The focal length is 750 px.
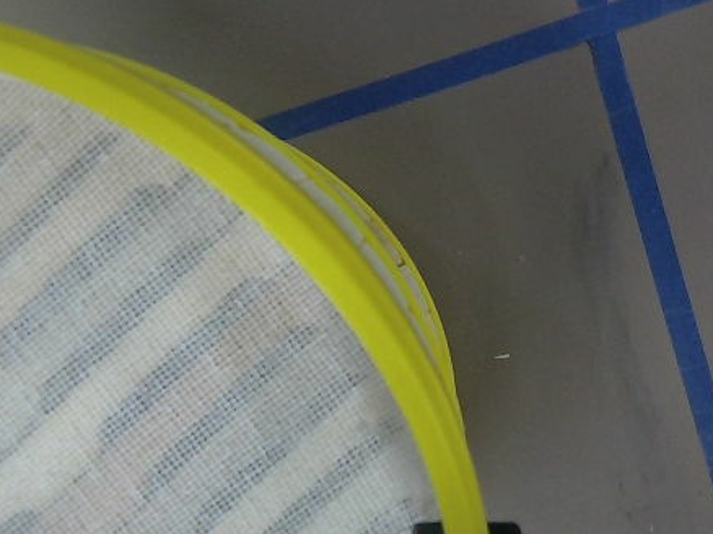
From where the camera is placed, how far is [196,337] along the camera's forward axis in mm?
172

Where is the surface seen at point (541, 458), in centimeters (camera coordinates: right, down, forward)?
(6.7, 6.9, 26.6)

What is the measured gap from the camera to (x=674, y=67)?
0.253m

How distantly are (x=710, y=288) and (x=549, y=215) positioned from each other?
0.203 feet

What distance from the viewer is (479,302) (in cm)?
26.7

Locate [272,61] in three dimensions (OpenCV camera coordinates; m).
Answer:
(-0.030, -0.074, 0.274)

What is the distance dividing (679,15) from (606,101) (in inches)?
1.49

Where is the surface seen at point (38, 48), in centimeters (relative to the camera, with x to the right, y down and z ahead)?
(-4.7, -3.2, 11.6)

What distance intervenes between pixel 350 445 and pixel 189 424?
3.9 cm

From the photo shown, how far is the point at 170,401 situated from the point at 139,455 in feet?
0.053

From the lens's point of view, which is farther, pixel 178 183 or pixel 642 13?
pixel 642 13

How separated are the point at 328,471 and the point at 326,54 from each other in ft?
0.523

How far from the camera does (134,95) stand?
115mm

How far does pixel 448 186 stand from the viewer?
26.7 centimetres

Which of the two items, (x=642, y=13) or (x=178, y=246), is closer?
(x=178, y=246)

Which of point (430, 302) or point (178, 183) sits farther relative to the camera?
point (430, 302)

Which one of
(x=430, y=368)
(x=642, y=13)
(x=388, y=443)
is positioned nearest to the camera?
(x=430, y=368)

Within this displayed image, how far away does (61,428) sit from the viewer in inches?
7.23

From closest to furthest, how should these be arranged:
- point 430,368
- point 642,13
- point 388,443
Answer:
point 430,368, point 388,443, point 642,13

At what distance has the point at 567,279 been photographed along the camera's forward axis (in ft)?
0.859

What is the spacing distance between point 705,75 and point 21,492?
0.243m

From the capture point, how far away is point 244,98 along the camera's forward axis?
0.907 ft

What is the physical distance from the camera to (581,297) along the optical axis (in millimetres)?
261
